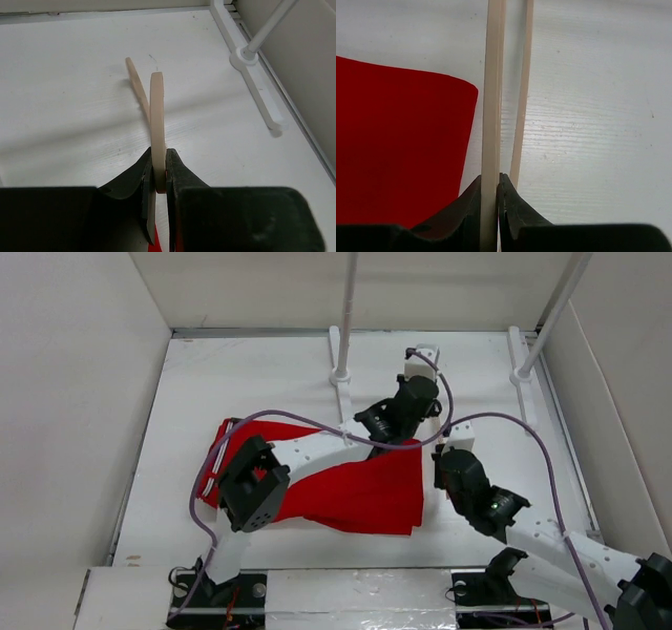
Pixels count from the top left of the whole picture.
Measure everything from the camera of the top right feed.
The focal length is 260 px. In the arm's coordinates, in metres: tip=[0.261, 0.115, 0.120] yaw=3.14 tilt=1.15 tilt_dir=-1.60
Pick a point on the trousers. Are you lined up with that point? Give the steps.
Trousers: at (378, 141)
Where the gripper would land if it went straight down: (492, 181)
Offset right in the image ≈ -0.105 m
Offset up in the image ≈ 0.049 m
Image right, in the arm's axes = (cos(yaw), sin(yaw)) = (cos(3.14), sin(3.14)) = (-1.000, 0.002)
Image up, in the arm's axes = (-sin(yaw), cos(yaw)) = (-0.002, -1.000)
Move = offset right × image right + offset up × image up = -0.105 × (-1.000, 0.002) + 0.049 × (-0.002, -1.000) = (0.105, -0.049) m
New position = tip + move = (0.261, 0.115) + (0.105, -0.049) = (0.366, 0.066) m
Distance to move = √(0.105² + (-0.049)²) = 0.116 m
Lined up (within 0.02 m)? 0.116 ≥ 0.02, so no
